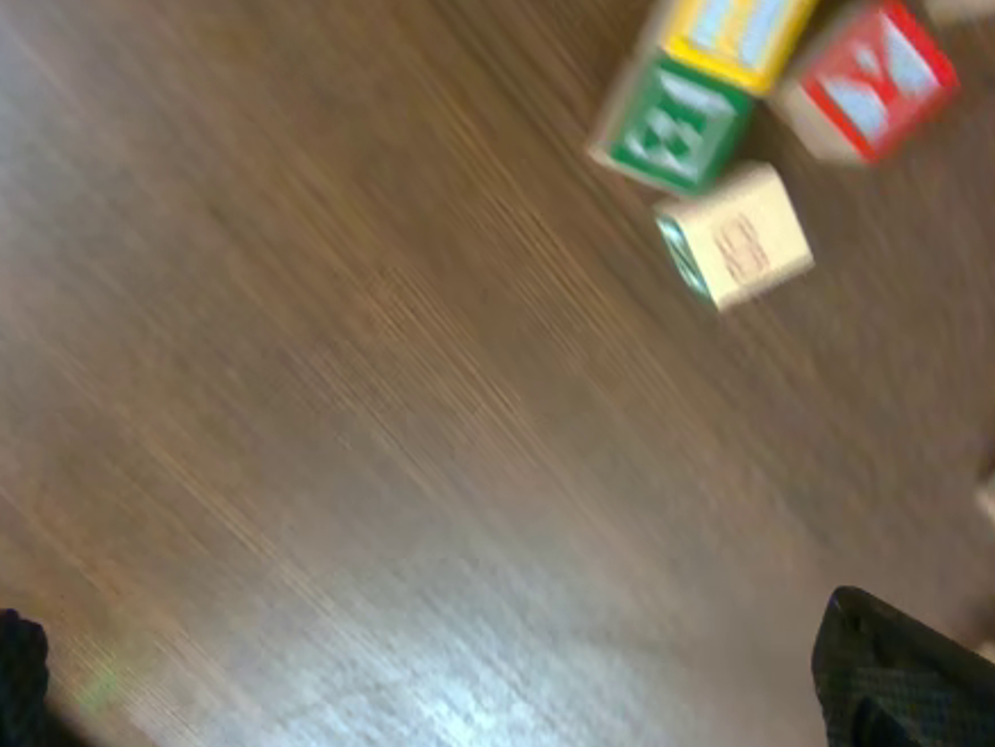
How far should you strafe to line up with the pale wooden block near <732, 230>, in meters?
right 0.094 m

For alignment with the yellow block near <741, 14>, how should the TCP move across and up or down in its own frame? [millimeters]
right 89 mm, up 76 mm

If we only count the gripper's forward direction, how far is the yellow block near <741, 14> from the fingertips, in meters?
0.148 m

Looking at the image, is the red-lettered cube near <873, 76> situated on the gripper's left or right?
right

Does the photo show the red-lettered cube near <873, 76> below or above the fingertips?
above

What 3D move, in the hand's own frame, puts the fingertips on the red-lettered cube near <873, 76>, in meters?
right 0.126 m, up 0.061 m, forward 0.144 m

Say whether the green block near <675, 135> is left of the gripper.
no

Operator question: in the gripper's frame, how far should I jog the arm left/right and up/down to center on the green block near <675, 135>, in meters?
right 0.076 m, up 0.045 m

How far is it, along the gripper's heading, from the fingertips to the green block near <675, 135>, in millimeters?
145 mm

